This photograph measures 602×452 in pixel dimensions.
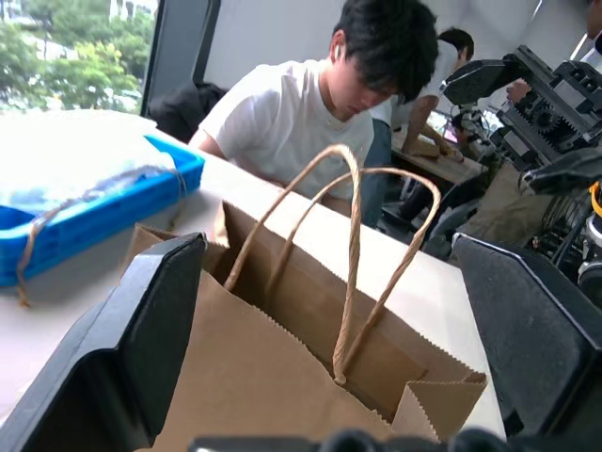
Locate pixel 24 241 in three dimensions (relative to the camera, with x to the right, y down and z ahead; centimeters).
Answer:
(-23.7, 1.1, 31.7)

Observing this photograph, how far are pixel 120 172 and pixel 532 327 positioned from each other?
0.45m

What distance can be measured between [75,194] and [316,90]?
62.2 centimetres

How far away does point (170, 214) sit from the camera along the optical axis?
1.668 ft

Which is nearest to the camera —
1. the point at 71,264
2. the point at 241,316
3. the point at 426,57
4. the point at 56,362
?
the point at 56,362

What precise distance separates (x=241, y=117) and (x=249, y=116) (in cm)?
1.8

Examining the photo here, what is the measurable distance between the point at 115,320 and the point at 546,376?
77 millimetres

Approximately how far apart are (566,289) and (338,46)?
0.78 metres

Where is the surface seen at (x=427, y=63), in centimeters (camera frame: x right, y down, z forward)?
(24.1, -31.4, 69.9)

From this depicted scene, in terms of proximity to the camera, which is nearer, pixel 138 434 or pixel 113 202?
pixel 138 434

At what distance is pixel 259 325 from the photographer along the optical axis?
7.65 inches

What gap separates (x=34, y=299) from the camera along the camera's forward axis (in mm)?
317

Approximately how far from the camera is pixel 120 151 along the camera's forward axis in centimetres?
43.8

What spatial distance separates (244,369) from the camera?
0.636ft

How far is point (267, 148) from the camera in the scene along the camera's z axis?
34.33 inches

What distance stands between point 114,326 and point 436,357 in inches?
8.17

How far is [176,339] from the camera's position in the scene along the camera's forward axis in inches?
3.16

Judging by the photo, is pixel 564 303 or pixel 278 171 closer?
pixel 564 303

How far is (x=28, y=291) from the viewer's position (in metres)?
0.32

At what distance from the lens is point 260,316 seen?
0.639 ft

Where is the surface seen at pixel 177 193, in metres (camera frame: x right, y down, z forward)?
(-0.175, -0.050, 0.530)

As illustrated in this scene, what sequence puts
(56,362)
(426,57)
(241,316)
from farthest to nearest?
(426,57)
(241,316)
(56,362)

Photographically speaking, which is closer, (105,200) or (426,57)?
(105,200)
